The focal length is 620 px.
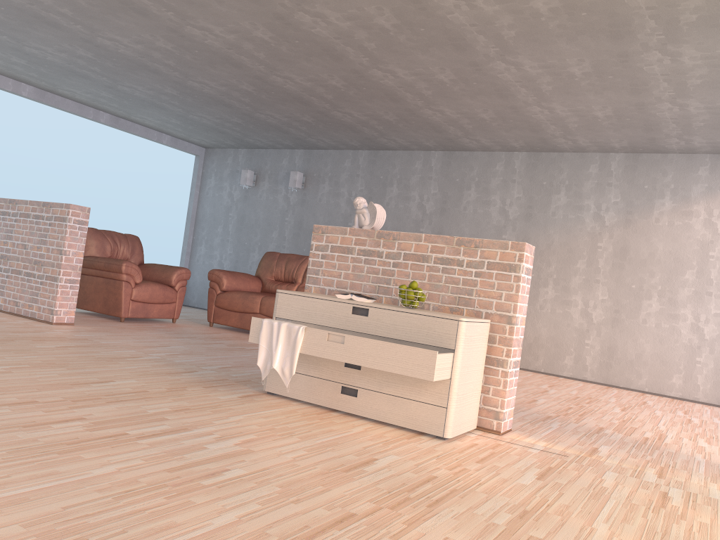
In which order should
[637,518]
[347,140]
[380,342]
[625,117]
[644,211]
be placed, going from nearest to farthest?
[637,518]
[380,342]
[625,117]
[644,211]
[347,140]

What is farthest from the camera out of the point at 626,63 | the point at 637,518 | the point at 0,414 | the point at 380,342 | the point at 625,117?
the point at 625,117

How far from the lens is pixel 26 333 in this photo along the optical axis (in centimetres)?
468

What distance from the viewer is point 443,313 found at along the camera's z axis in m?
3.43

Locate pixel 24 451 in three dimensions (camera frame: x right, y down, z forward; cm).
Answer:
(-112, 61, 209)

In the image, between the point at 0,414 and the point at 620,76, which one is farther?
the point at 620,76

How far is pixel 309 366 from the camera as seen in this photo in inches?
137

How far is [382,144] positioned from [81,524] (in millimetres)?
6634

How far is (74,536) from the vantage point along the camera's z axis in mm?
1532

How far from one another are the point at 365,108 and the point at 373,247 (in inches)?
112

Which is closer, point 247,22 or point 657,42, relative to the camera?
point 657,42

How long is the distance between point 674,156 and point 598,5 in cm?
341

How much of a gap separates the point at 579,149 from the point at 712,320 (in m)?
2.19

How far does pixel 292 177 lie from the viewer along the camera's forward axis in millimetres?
8590

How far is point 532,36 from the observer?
4.08m

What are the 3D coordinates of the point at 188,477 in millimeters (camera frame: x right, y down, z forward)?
(-567, 685, 2056)

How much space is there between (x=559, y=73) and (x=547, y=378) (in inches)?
125

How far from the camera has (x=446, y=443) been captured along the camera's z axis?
9.94ft

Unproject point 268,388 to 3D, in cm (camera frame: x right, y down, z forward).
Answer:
(-53, 69, 361)

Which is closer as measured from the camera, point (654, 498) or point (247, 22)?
point (654, 498)

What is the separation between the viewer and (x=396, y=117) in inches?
255

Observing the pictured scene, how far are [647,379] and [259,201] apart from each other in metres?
5.59

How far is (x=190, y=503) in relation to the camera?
72.7 inches
